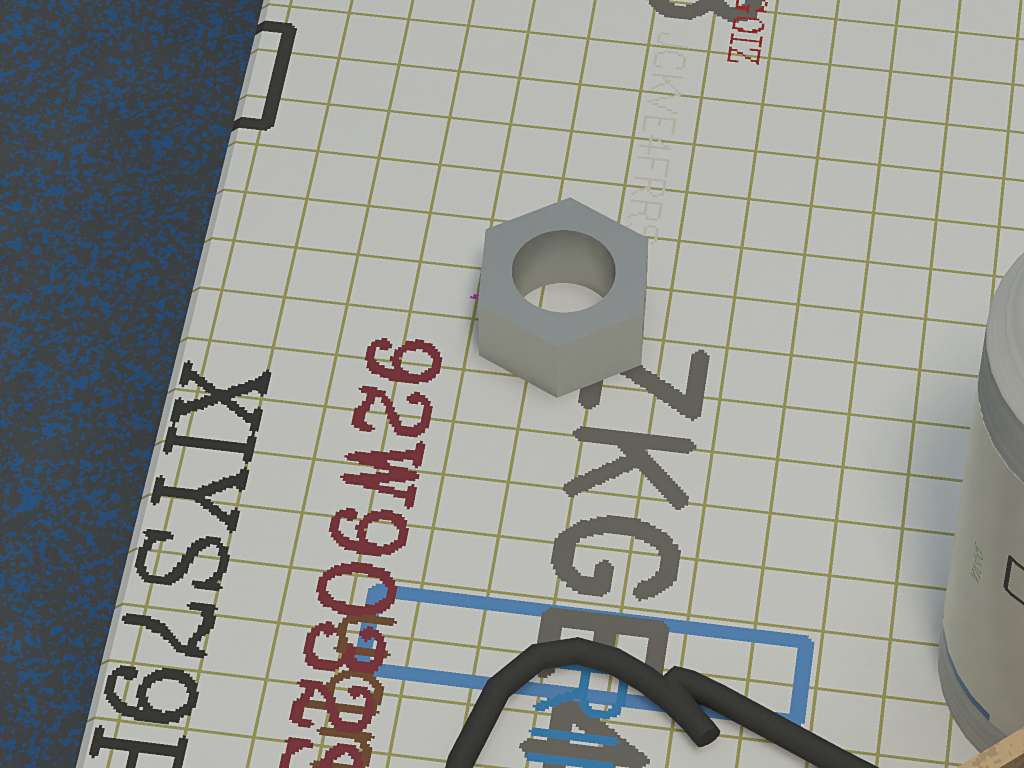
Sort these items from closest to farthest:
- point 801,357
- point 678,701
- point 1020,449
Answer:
point 1020,449, point 678,701, point 801,357

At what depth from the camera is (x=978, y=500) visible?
83.3cm

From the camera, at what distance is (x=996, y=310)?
80.8cm

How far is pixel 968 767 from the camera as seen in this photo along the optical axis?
0.750 meters

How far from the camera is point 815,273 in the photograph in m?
0.970

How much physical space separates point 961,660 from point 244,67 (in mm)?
1298

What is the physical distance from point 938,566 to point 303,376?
0.156 m

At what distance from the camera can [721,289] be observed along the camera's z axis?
0.967m

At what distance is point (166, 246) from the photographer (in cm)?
206.2

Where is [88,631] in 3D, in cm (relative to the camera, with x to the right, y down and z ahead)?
(-20.2, 11.8, 192.4)

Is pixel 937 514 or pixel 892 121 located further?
pixel 892 121

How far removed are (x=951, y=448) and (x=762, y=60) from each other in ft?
0.412

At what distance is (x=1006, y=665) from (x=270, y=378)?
197 mm

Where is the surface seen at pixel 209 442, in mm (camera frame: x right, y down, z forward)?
(-71, 14, 942)

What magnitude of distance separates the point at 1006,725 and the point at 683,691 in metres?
0.072

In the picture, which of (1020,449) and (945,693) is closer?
(1020,449)

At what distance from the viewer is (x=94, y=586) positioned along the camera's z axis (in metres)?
1.939

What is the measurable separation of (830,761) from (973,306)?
13.5 centimetres

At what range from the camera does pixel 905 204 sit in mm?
982

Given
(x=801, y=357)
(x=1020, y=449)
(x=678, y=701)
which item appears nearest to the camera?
(x=1020, y=449)

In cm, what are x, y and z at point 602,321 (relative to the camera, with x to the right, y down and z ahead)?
(2.1, -1.4, 93.6)

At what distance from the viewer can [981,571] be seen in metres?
0.845

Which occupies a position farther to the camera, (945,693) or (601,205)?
(601,205)
